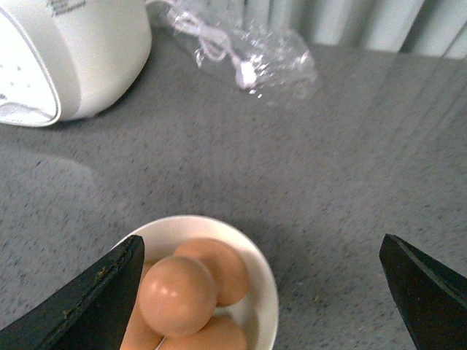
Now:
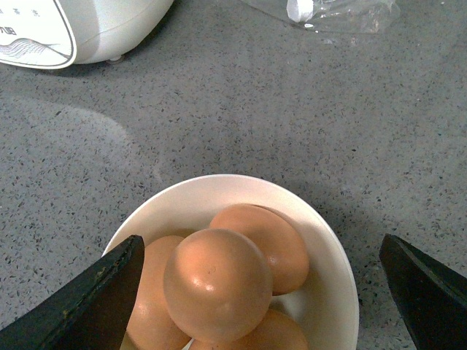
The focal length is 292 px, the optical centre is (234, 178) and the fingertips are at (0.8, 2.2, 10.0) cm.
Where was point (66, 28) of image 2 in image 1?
[53, 96]
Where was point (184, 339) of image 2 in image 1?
[157, 341]
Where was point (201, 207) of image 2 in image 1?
[167, 241]
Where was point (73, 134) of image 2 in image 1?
[53, 181]
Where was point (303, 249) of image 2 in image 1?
[244, 271]
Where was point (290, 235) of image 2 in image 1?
[234, 261]
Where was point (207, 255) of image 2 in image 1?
[171, 274]
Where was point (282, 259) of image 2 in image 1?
[228, 279]
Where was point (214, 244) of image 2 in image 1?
[177, 266]
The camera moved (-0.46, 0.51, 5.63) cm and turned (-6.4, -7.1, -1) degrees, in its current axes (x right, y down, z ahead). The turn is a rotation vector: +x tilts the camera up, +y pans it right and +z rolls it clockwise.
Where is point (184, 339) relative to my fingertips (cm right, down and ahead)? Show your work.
In image 1: (157, 341)
Lens distortion: small
Corrected for the turn = (157, 341) rotated by (6.4, 7.1, 1) degrees = (195, 296)
Parallax in y = 296 - 339 = -43 px
Pixels from centre = 296 - 178 = 118 px
Depth = (focal length * move down - pixels from centre * move ahead) / parallax = (292 * 0.51 - 118 * 5.63) / (-43) = (148.92 - 664.34) / (-43) = -515.42 / (-43) = 12.0 cm
Right of the camera = (x - centre x) * depth / focal length = (184 - 234) * 12.0 / 292 = -2.1 cm
Down from the camera = (y - centre y) * depth / focal length = (339 - 178) * 12.0 / 292 = 6.6 cm
From the fingertips = (right, down, depth) - fingertips = (-2.1, 6.6, 12.0) - (0.8, 2.2, 10.0) = (-2.9, 4.4, 2.0) cm
Would closing now pinch that exact spot? no
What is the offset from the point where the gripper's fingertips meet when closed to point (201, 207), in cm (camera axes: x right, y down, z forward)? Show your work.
In image 1: (167, 241)
Lens distortion: small
Corrected for the turn = (167, 241) rotated by (6.4, 7.1, 1) degrees = (204, 206)
Parallax in x = 204 - 201 = 3 px, too small to triangulate
Estimated depth ≈ 16.0 cm
Right of the camera = (x - centre x) * depth / focal length = (201 - 234) * 16.0 / 292 = -1.8 cm
Down from the camera = (y - centre y) * depth / focal length = (207 - 178) * 16.0 / 292 = 1.6 cm
From the fingertips = (right, down, depth) - fingertips = (-1.8, 1.6, 16.0) - (0.8, 2.2, 10.0) = (-2.6, -0.6, 6.0) cm
Would closing now pinch that exact spot? no
